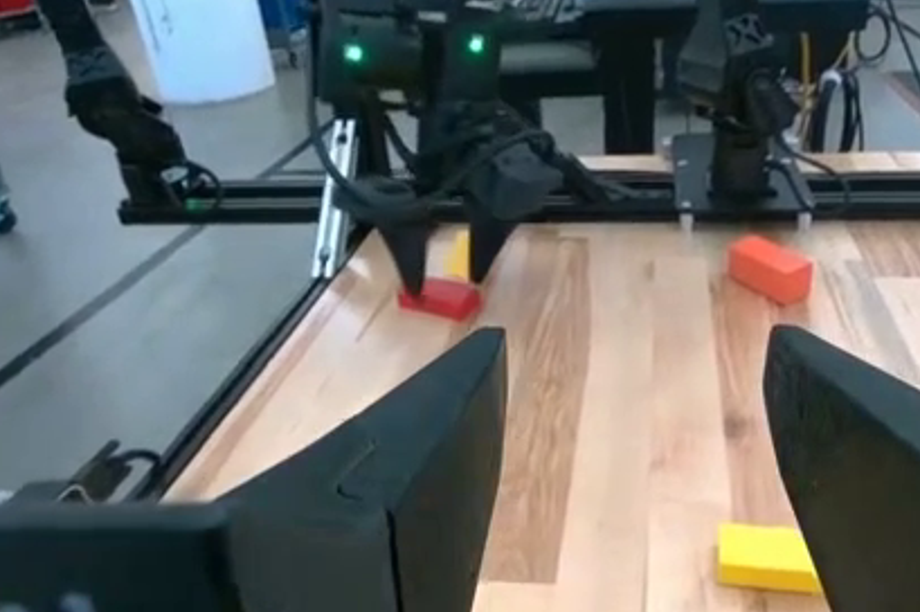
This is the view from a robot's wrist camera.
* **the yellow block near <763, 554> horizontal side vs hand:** Right
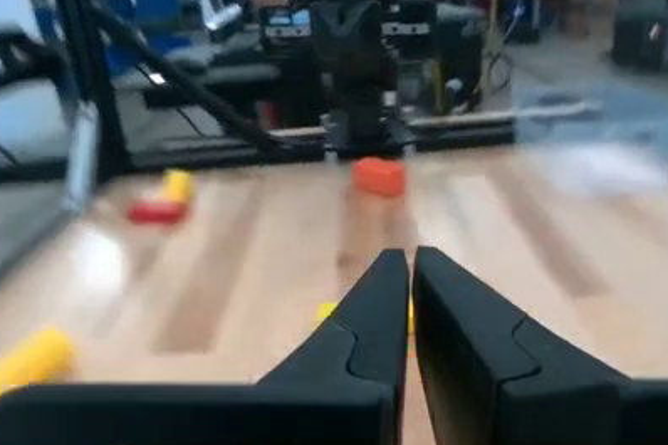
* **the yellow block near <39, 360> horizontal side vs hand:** Left
